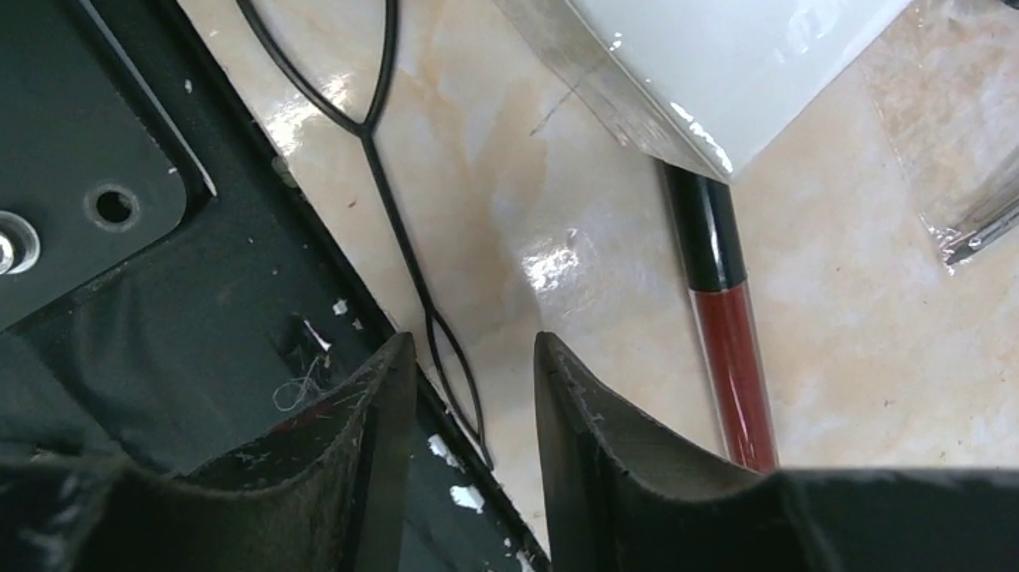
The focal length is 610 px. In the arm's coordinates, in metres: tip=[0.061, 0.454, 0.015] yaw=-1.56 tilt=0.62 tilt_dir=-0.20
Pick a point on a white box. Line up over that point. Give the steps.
White box: pixel (728, 13)
Going straight down, the gripper lands at: (475, 340)
Error right in the picture ≈ 0.030 m
Error up in the picture ≈ 0.070 m
Picture right, in the arm's axes = (cos(yaw), sin(yaw)) = (cos(-1.56), sin(-1.56)) = (0.011, -1.000)
Picture up, in the arm's axes = (-sin(yaw), cos(yaw)) = (1.000, 0.011)
Move = error right · picture right + error up · picture up = 0.030 · (0.011, -1.000) + 0.070 · (1.000, 0.011) = (0.070, -0.029) m
New position = tip + move = (0.061, 0.454) + (0.070, -0.029) = (0.131, 0.425) m
Distance to move = √(0.070² + (-0.029)²) = 0.076 m
Lined up to begin with (within 0.02 m)? 0.076 ≥ 0.02, so no
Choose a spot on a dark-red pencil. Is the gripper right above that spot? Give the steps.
Dark-red pencil: pixel (731, 339)
Going straight down, the gripper lands at: (475, 340)
Error right in the picture ≈ 0.061 m
Error up in the picture ≈ 0.001 m
Picture right, in the arm's axes = (cos(yaw), sin(yaw)) = (cos(-1.56), sin(-1.56)) = (0.011, -1.000)
Picture up, in the arm's axes = (-sin(yaw), cos(yaw)) = (1.000, 0.011)
Move = error right · picture right + error up · picture up = 0.061 · (0.011, -1.000) + 0.001 · (1.000, 0.011) = (0.002, -0.061) m
New position = tip + move = (0.061, 0.454) + (0.002, -0.061) = (0.063, 0.393) m
Distance to move = √(0.002² + (-0.061)²) = 0.061 m
Lined up (within 0.02 m)? 0.061 ≥ 0.02, so no
